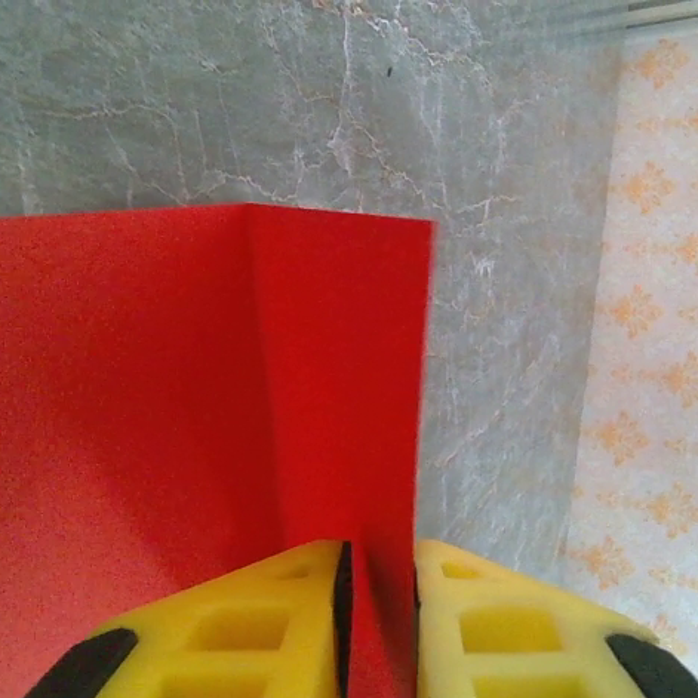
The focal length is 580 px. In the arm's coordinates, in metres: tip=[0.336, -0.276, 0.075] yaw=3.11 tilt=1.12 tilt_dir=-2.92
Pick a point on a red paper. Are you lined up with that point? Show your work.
Red paper: pixel (162, 399)
Spot straight below the gripper: (150, 505)
Offset right in the picture ≈ 0.005 m
Offset up in the picture ≈ 0.021 m
Picture right, in the arm's axes = (cos(yaw), sin(yaw)) = (cos(3.11), sin(3.11)) = (-1.000, 0.032)
Picture up, in the arm's axes = (-sin(yaw), cos(yaw)) = (-0.032, -1.000)
Move = offset right * picture right + offset up * picture up = 0.005 * (-1.000, 0.032) + 0.021 * (-0.032, -1.000) = (-0.006, -0.021) m
Target = tip + move = (0.336, -0.276) + (-0.006, -0.021) = (0.330, -0.297) m
Length of the move = sqrt((-0.006)^2 + (-0.021)^2) = 0.022 m
Lined up (within 0.02 m)? 0.022 >= 0.02, so no
